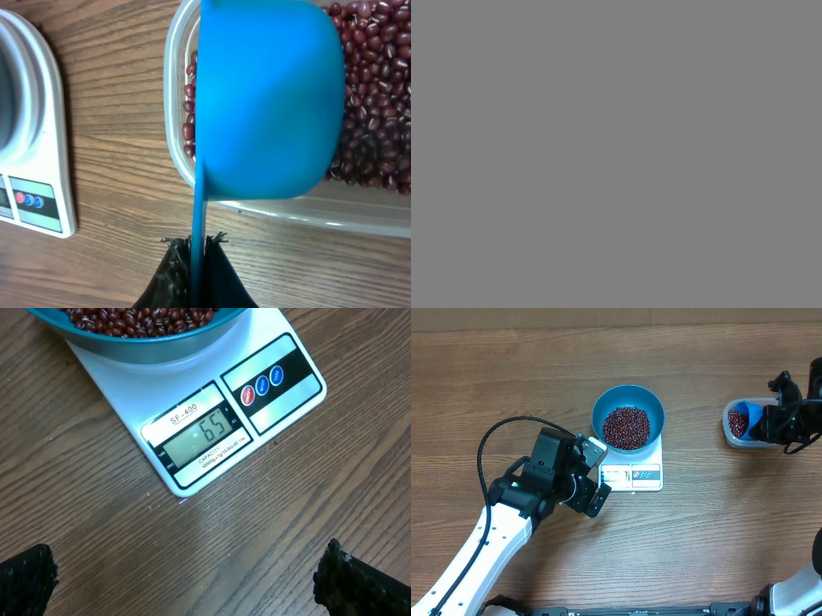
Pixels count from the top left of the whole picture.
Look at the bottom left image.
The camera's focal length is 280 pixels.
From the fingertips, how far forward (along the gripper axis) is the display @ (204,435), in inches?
5.0 in or so.
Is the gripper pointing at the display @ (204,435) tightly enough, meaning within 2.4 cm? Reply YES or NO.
YES
